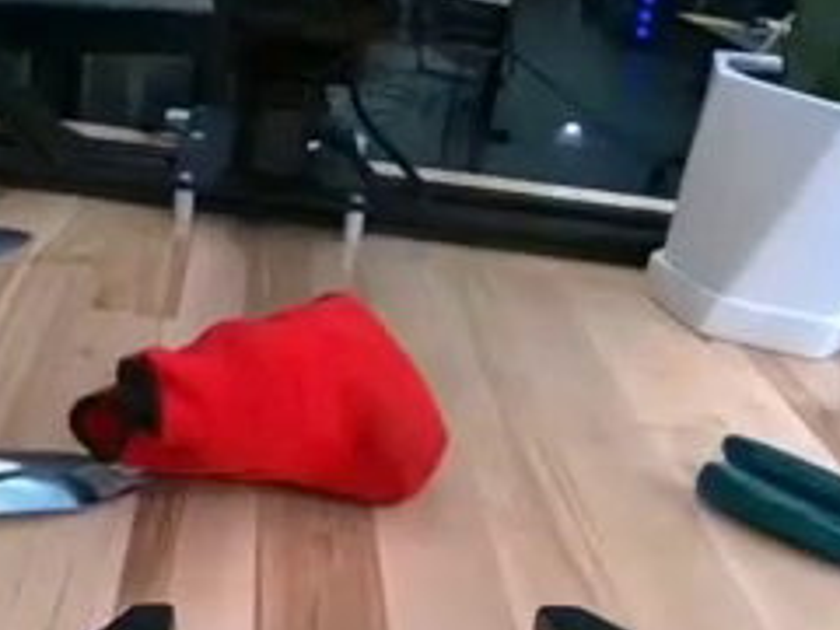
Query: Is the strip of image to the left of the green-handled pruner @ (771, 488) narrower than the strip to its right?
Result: no
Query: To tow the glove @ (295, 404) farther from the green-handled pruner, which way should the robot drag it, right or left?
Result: left
